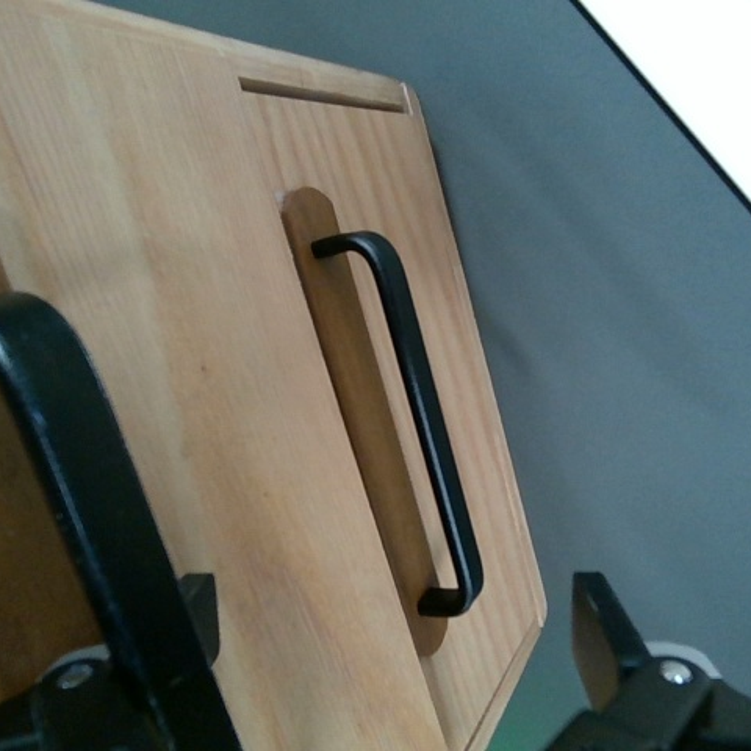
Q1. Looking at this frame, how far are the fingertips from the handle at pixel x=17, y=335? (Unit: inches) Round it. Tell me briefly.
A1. About 4 inches.

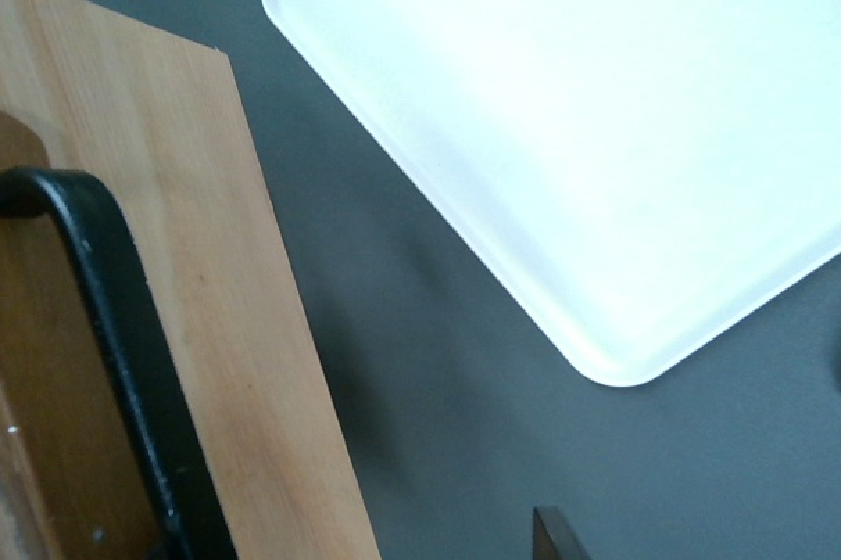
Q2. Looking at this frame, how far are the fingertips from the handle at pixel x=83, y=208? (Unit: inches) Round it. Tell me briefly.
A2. About 4 inches.

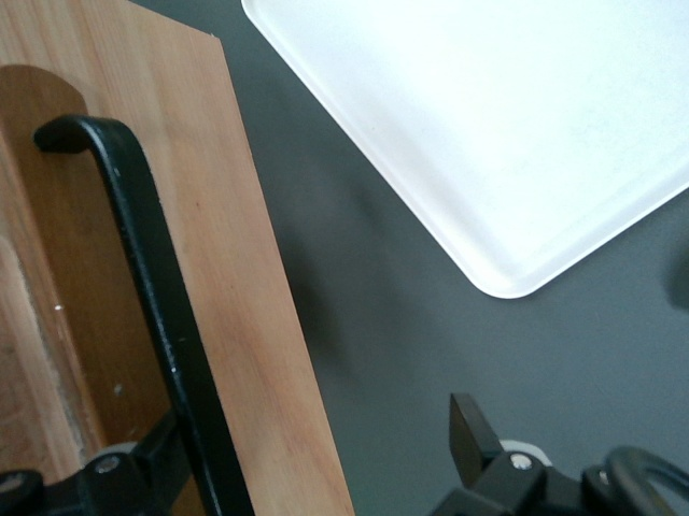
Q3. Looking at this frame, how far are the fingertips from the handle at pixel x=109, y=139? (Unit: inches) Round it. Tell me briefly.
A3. About 4 inches.

